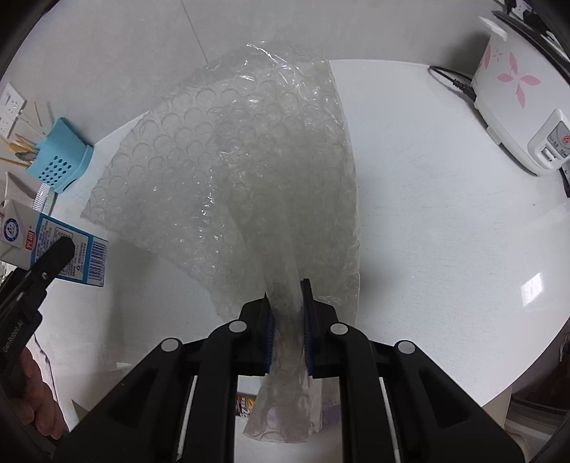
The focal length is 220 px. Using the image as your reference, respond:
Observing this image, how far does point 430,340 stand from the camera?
0.509 ft

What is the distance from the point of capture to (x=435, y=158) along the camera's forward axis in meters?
0.21

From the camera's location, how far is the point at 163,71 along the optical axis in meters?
0.24

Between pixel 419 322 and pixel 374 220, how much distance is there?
0.11 metres

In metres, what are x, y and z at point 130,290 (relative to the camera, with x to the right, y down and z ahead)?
(-0.189, 0.069, 0.202)

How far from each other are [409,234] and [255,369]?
18.3 cm

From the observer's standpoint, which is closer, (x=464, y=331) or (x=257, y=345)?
(x=257, y=345)

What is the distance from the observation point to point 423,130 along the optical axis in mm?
225

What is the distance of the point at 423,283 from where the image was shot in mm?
173

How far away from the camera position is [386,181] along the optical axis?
207mm

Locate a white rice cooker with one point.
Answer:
[516,93]

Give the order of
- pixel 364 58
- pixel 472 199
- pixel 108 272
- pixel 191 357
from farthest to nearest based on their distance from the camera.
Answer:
pixel 364 58
pixel 108 272
pixel 472 199
pixel 191 357

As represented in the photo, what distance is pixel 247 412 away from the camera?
0.15 meters

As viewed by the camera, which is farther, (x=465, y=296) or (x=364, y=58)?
(x=364, y=58)

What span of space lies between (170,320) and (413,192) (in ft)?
0.93

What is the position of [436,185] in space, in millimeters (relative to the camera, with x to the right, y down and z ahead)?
(162, -52, 200)

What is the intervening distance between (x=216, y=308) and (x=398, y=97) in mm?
355

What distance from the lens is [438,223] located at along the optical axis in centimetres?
18.7
